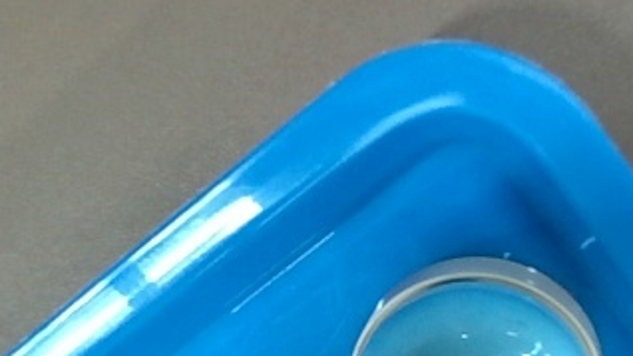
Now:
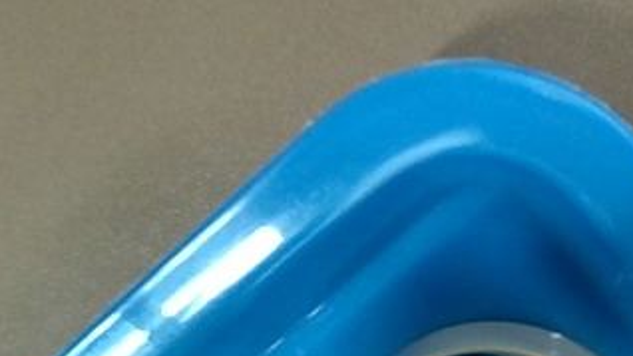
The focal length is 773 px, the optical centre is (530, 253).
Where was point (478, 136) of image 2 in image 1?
[463, 99]
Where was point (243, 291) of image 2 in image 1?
[275, 213]
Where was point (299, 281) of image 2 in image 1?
[315, 211]
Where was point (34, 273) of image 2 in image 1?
[90, 201]
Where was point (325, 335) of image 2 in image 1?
[330, 261]
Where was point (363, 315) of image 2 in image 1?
[362, 245]
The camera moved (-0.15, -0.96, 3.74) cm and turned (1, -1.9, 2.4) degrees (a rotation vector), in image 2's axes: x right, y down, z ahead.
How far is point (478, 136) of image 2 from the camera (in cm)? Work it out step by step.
Match in image 1: (463, 99)
Lens distortion: small
Corrected for the turn = (463, 99) rotated by (-1, 1.9, -2.4) degrees = (483, 116)
Parallax in y = 116 - 136 = -20 px
Pixels from centre = 116 - 253 = -137 px
Depth = (focal length * move down - pixels from centre * move ahead) / parallax = (773 * (-0.96) - (-137) * 3.74) / (-20) = (-742.08 - (-512.38)) / (-20) = -229.7 / (-20) = 11.5 cm
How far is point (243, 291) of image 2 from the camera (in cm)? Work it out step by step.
Match in image 1: (275, 213)
Lens distortion: small
Corrected for the turn = (275, 213) rotated by (-1, 1.9, -2.4) degrees = (302, 237)
Parallax in x = 302 - 243 = 59 px
Pixels from centre = 302 - 530 = -228 px
Depth = (focal length * move right - pixels from centre * move ahead) / parallax = (773 * (-0.15) - (-228) * 3.74) / 59 = (-115.95 - (-852.72)) / 59 = 736.77 / 59 = 12.5 cm
